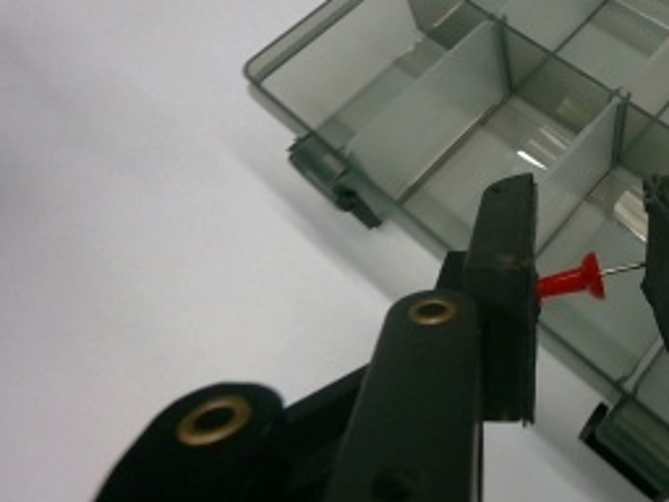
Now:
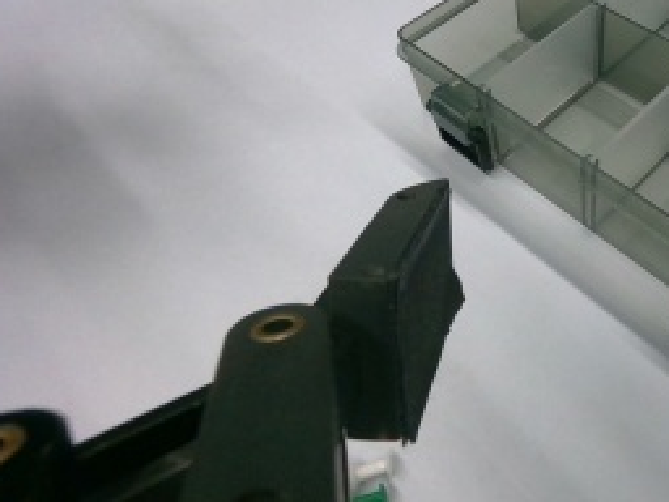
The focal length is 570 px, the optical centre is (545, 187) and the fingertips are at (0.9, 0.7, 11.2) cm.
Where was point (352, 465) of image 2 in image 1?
out of view
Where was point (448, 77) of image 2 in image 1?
[301, 131]
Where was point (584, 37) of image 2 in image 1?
[482, 55]
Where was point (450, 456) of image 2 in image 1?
out of view
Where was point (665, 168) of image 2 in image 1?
[584, 213]
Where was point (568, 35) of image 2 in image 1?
[455, 61]
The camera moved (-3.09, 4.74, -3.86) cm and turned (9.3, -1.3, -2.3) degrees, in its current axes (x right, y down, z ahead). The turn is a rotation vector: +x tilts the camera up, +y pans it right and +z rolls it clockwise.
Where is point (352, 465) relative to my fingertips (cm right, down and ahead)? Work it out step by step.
In image 1: out of view, so can't triangulate
Depth by eye ~ 16.5 cm
Right of the camera = (x - centre x) * depth / focal length = (352 - 545) * 16.5 / 570 = -5.6 cm
Down from the camera = (y - centre y) * depth / focal length = (465 - 187) * 16.5 / 570 = 8.0 cm
Offset = (right, down, depth) - fingertips = (-5.6, 8.0, 16.5) - (0.9, 0.7, 11.2) = (-6.5, 7.3, 5.3) cm
Between the fingers? no
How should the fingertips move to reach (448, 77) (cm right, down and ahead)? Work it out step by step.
In image 1: (301, 131)
Lens distortion: small
Corrected for the turn = (301, 131) rotated by (-9.3, 1.3, 2.3) degrees = (318, 214)
Parallax in y = 214 - 77 = 137 px
Pixels from centre = 214 - 187 = 27 px
Depth = (focal length * move down - pixels from centre * move ahead) / parallax = (570 * 4.74 - 27 * (-3.86)) / 137 = (2701.8 - (-104.22)) / 137 = 2806.02 / 137 = 20.5 cm
Right of the camera = (x - centre x) * depth / focal length = (448 - 545) * 20.5 / 570 = -3.5 cm
Down from the camera = (y - centre y) * depth / focal length = (77 - 187) * 20.5 / 570 = -4.0 cm
Offset = (right, down, depth) - fingertips = (-3.5, -4.0, 20.5) - (0.9, 0.7, 11.2) = (-4.4, -4.7, 9.3) cm
Between the fingers? no
